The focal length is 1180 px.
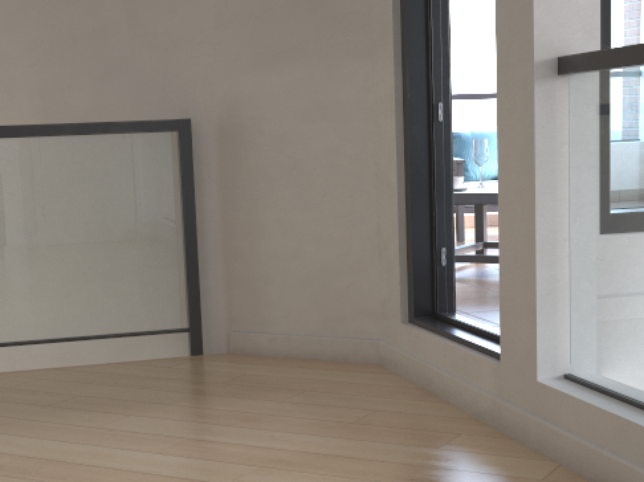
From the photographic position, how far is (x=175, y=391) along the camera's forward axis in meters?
4.29

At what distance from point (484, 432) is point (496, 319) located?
5.03 feet

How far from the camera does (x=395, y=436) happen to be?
11.6ft

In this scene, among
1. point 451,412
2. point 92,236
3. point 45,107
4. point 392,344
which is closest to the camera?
point 451,412

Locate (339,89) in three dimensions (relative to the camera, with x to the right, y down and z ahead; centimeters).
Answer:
(7, -59, 466)

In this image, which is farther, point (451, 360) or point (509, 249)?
point (451, 360)

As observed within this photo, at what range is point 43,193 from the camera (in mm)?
4797

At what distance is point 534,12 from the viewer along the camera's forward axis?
3.24 meters

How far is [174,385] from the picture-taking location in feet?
14.4

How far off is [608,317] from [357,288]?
1708 millimetres

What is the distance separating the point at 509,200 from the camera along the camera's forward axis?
3447 mm

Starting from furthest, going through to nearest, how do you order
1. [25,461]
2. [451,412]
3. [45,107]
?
[45,107], [451,412], [25,461]

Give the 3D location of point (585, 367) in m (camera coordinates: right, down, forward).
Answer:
(0.73, 0.35, 3.25)

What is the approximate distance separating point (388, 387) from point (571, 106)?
1.40 meters

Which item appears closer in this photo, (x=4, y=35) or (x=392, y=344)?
(x=392, y=344)

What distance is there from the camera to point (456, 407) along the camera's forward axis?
389 centimetres

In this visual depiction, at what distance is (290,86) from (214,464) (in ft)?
6.34

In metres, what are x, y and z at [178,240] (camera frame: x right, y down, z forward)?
(-0.63, 0.00, 5.11)

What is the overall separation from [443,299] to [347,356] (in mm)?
547

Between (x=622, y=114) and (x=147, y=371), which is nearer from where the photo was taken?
(x=622, y=114)

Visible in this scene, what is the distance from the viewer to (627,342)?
3.02 metres

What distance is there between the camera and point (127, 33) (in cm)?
514

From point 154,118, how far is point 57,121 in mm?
551
